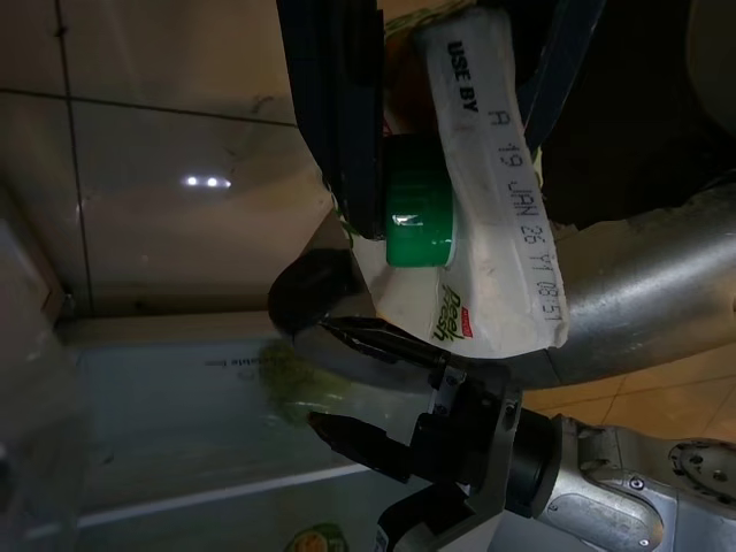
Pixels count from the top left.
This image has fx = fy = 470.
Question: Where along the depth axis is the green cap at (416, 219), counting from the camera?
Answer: Around 8 cm.

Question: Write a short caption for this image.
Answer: Robot grippers handling a green-capped package

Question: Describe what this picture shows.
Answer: Dark gripper jaws hold a white printed package with a green cap, while a second robotic gripper reaches in from below near what looks like an open refrigerator above a tiled floor.

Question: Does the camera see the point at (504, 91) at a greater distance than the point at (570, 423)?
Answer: no

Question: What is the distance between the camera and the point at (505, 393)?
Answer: 25 cm from the camera.

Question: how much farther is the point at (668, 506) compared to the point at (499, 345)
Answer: It's 14 cm deeper.

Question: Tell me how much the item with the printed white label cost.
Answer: The photo doesn't show a price for it, so I can't tell what it cost.

